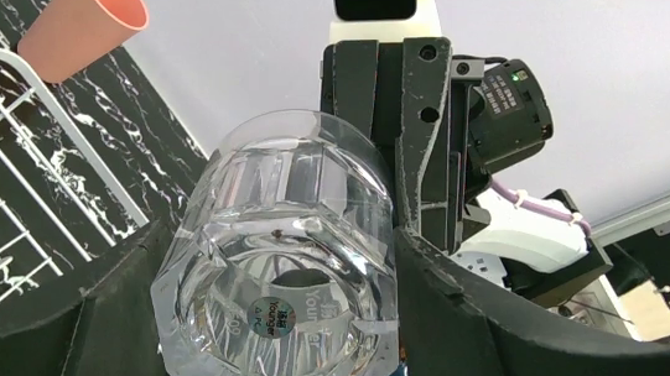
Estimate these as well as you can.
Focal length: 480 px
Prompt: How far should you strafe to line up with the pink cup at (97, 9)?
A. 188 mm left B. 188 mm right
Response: A.

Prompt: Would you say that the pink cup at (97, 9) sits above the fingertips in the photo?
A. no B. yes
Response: B.

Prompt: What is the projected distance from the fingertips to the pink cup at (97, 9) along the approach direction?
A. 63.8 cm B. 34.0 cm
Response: B.

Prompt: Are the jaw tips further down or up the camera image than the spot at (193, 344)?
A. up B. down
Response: A.

